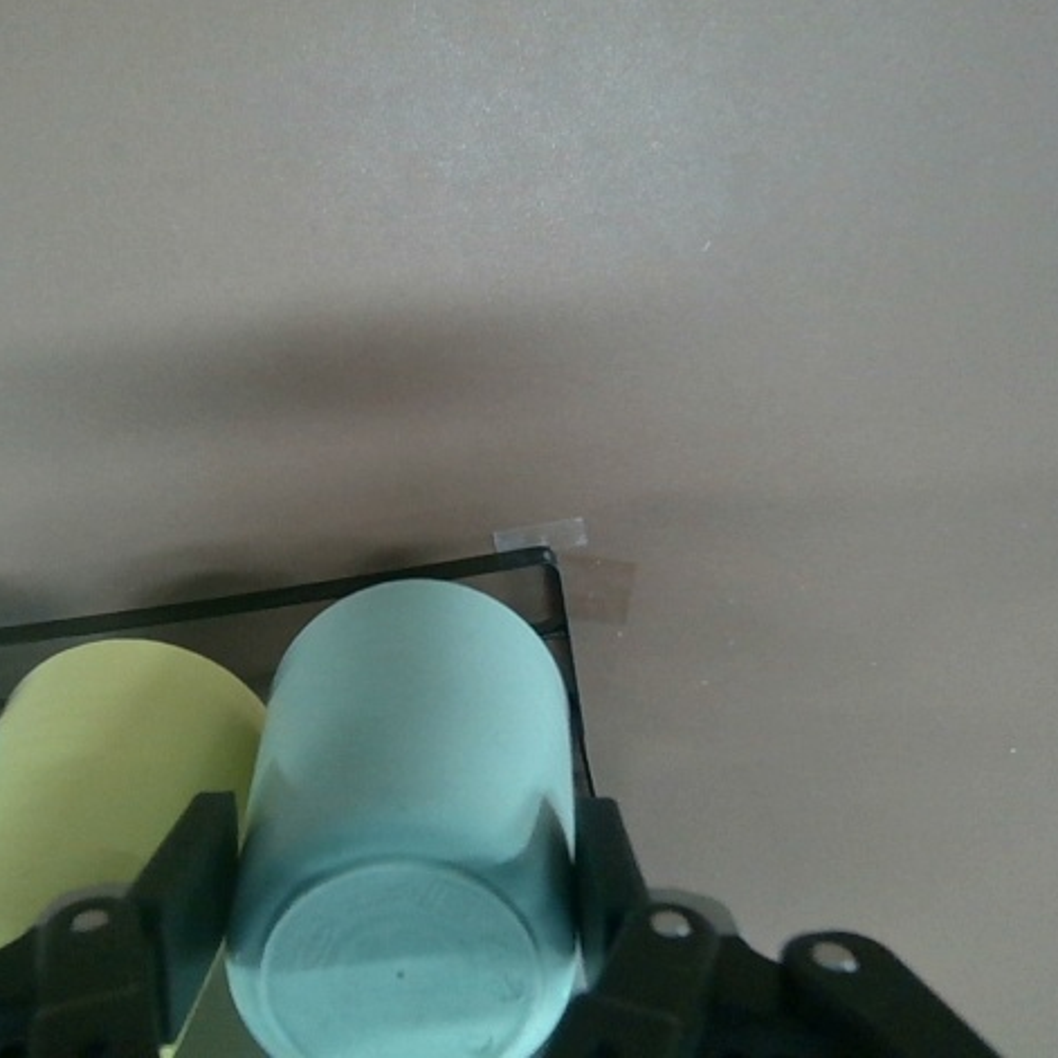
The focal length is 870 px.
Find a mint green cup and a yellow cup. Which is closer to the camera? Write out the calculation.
Mint green cup: at (407, 744), depth ≈ 14.8 cm
Yellow cup: at (81, 767), depth ≈ 17.7 cm
Comparison: 14.8 < 17.7
Answer: mint green cup
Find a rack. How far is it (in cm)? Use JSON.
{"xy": [306, 594], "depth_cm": 29.2}
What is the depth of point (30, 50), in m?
0.243
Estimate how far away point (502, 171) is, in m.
0.254
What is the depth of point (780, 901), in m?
0.336
